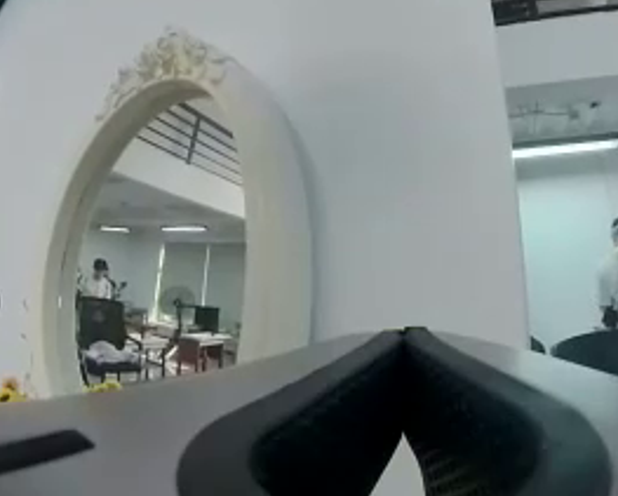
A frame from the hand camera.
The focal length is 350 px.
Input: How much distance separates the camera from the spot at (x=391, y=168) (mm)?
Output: It's about 348 mm away.
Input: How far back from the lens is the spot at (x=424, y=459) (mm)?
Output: I'd estimate 106 mm.
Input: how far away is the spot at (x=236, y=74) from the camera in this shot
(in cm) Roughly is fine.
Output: Its depth is about 42 cm.
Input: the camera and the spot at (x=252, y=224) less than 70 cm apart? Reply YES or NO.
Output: YES.
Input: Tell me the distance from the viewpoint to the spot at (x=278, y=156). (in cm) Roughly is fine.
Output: Depth: 38 cm.
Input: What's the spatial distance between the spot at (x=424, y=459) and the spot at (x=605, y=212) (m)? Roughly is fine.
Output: I get 3.14 m.
